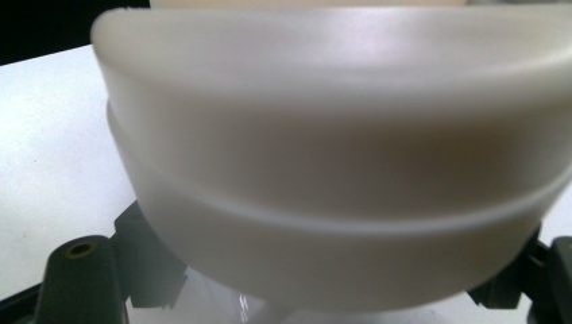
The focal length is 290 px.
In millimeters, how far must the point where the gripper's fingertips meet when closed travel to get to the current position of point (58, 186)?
163

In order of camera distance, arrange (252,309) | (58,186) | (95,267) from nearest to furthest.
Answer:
(95,267) < (252,309) < (58,186)

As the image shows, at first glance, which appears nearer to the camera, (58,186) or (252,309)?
(252,309)

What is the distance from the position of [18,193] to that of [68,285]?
0.173 metres

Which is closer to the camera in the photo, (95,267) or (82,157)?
(95,267)

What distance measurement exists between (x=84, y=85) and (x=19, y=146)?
3.98 inches

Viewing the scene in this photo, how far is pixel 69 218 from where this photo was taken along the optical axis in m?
0.161

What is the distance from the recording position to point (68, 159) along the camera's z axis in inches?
7.82

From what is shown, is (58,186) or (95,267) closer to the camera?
(95,267)

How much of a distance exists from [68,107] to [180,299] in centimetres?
21.9

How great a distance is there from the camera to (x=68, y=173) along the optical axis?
0.189 m

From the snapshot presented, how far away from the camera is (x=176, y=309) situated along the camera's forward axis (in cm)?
12.4

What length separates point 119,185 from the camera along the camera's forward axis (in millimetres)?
182

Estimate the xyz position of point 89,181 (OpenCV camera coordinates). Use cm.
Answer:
(-12.3, 1.3, 18.4)

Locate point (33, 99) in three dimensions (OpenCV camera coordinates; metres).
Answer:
(-0.228, -0.056, 0.262)

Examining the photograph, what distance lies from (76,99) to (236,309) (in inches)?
10.40

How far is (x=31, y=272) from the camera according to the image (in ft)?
0.446

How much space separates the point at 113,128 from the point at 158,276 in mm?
191

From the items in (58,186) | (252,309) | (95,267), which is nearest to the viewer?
(95,267)

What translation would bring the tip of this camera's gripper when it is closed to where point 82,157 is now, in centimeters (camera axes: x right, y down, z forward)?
(-14.9, -1.0, 8.9)

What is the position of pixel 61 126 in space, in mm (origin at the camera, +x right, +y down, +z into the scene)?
(-177, -28, 230)

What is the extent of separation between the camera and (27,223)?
0.516 ft

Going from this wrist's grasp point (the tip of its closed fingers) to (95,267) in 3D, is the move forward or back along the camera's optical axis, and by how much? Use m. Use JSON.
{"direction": "back", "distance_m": 0.057}

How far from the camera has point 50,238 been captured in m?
0.150

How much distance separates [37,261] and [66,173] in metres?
0.067

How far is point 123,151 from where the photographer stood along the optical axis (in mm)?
196
